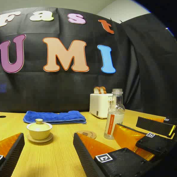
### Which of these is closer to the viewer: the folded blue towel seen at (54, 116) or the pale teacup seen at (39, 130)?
pale teacup

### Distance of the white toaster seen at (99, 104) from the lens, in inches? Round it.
22

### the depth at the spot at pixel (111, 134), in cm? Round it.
29

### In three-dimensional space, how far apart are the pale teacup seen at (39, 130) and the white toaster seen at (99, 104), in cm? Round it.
39

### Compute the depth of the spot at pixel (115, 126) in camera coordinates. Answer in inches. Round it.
6

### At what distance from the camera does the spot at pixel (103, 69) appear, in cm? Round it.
79

